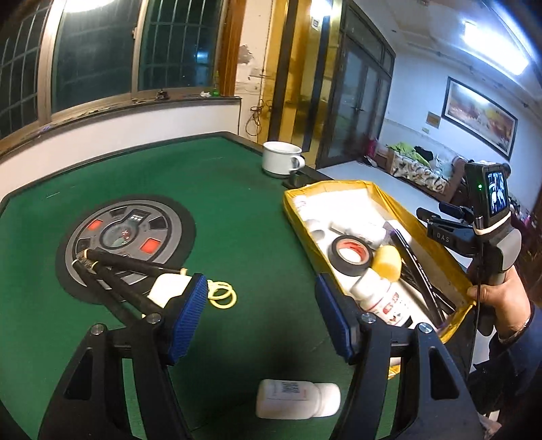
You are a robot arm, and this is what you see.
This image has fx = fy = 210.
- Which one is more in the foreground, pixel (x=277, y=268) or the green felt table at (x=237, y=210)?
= pixel (x=277, y=268)
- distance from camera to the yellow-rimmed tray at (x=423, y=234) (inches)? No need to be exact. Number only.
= 10
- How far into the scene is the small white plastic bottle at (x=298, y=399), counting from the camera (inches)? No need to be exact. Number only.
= 4
